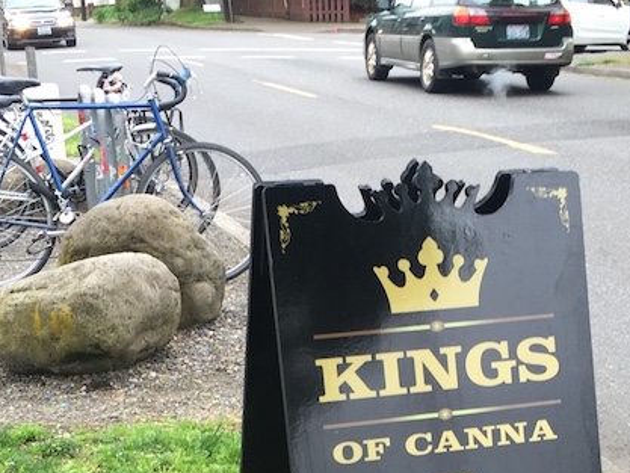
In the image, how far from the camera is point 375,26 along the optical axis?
58.0ft

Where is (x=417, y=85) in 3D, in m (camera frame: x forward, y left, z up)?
(17.17, -1.58, 2.32)

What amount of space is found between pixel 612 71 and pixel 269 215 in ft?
53.9

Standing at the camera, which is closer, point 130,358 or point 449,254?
point 449,254

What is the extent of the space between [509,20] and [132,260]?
11419 millimetres

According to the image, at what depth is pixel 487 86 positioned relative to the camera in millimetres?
16767

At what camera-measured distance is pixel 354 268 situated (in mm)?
2786

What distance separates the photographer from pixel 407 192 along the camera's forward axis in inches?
112

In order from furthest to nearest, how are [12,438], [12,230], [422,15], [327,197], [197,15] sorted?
[197,15]
[422,15]
[12,230]
[12,438]
[327,197]

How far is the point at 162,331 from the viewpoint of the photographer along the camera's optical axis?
4894 millimetres

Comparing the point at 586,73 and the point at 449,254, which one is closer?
the point at 449,254

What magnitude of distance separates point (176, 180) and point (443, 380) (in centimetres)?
408

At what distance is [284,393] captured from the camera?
2743 mm

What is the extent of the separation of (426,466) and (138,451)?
1.46 m

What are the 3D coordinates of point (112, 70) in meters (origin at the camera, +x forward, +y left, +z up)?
(7.83, 1.40, 1.15)

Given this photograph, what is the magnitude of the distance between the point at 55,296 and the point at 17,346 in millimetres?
258

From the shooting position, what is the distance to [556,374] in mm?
2872

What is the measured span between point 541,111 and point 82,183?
25.8ft

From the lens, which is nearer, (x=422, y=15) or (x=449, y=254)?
(x=449, y=254)

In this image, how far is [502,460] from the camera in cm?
284

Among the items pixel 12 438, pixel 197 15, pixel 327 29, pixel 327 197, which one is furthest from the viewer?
pixel 197 15

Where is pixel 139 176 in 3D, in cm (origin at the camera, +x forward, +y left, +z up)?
(668, 104, 36)

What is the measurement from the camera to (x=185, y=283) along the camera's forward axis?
5396 mm
